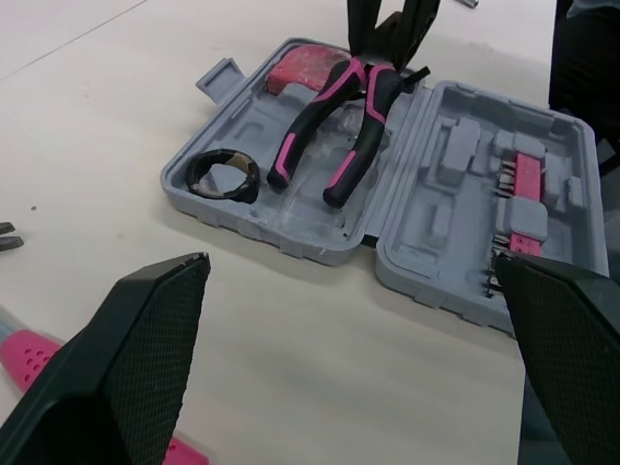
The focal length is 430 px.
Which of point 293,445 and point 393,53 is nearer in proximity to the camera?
point 293,445

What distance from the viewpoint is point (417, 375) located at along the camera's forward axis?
20.2 centimetres

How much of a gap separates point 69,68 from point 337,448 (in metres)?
0.347

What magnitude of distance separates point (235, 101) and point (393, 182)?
0.415ft

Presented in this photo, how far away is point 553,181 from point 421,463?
7.83 inches

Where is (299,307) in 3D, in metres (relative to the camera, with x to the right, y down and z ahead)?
(-0.006, 0.038, 0.220)

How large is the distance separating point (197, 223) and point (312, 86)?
0.459 ft

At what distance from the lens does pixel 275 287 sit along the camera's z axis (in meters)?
0.227

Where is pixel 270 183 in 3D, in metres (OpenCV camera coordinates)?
(-0.024, -0.029, 0.256)

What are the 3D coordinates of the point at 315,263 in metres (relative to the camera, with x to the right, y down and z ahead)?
(0.002, 0.017, 0.236)

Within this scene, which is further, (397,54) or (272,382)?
(397,54)

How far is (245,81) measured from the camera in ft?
1.034

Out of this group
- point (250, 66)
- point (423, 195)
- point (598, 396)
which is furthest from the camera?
point (250, 66)

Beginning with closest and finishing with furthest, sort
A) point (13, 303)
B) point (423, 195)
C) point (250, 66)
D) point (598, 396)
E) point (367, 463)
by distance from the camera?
point (598, 396)
point (367, 463)
point (13, 303)
point (423, 195)
point (250, 66)

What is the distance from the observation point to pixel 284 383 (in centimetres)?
19.4

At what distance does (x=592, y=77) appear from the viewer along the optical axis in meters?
1.001

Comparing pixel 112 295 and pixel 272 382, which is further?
pixel 272 382

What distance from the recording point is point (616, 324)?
63 millimetres

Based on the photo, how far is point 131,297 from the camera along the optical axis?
73 millimetres

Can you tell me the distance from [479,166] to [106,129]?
10.15 inches

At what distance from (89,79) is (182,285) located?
0.324 m

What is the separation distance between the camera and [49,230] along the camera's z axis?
242mm

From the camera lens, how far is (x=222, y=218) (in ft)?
0.784
